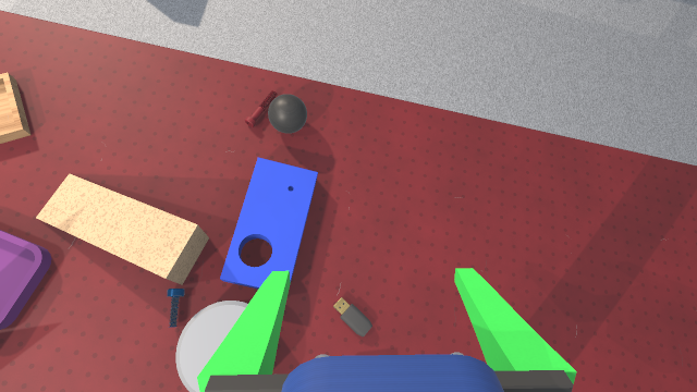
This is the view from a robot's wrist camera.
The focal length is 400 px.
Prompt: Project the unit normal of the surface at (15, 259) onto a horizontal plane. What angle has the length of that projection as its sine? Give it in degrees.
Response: About 0°.

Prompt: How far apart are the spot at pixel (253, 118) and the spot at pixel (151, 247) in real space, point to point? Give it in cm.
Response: About 17.5 cm.

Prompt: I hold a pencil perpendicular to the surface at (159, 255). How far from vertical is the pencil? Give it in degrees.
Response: About 20°.

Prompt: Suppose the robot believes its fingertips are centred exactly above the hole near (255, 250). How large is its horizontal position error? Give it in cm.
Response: About 8.5 cm.

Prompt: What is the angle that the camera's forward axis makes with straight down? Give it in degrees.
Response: About 20°.

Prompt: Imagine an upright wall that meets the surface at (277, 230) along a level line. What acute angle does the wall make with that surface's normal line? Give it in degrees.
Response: About 0°.

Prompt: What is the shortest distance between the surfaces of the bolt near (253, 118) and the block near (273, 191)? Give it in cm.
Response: About 4.5 cm.

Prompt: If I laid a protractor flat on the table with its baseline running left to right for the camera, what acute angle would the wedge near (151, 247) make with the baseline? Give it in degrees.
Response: About 23°.

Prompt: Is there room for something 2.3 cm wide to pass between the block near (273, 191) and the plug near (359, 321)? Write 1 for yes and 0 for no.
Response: 1

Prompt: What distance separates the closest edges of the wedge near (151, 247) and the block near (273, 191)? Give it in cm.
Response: About 2.6 cm.

